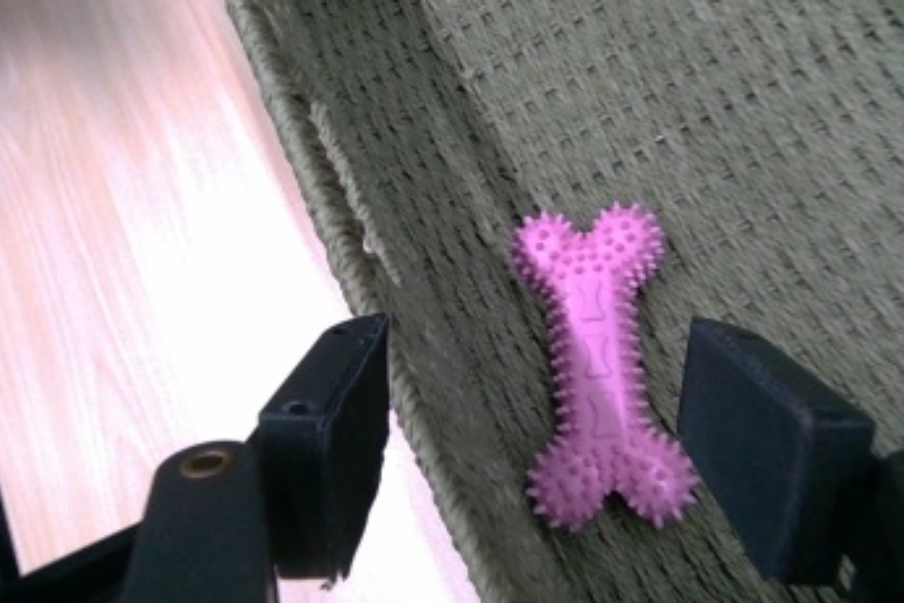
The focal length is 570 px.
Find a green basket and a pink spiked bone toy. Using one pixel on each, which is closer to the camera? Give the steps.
Green basket: pixel (839, 157), depth ≈ 22.5 cm
Pink spiked bone toy: pixel (599, 364), depth ≈ 19.9 cm
Comparison: 19.9 < 22.5
Closer to the camera: pink spiked bone toy
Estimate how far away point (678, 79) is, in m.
0.246
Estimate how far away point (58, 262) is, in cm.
29.7
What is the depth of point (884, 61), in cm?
22.9
